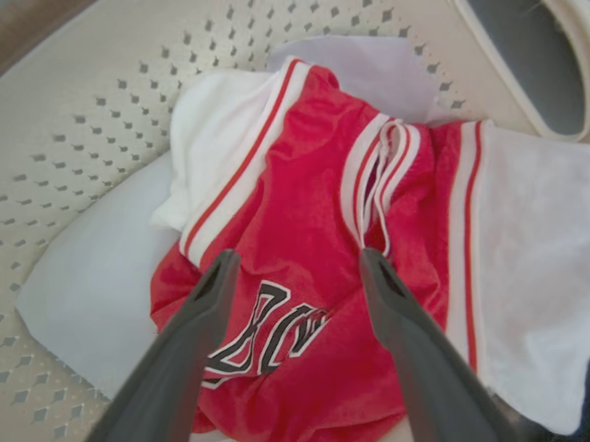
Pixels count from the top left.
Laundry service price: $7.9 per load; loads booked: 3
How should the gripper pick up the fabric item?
Pinch a raised fold and lift gently
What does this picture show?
A gripper is reaching down toward crumpled red and white clothing lying in a cream basket with small holes in it.
In this picture, how far from the camera is the point near 305,202? Reply in plain English.
It's about 6 inches away.
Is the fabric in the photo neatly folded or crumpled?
Crumpled
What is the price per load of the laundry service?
$7.9
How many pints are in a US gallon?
There are 8 pints in a US gallon.
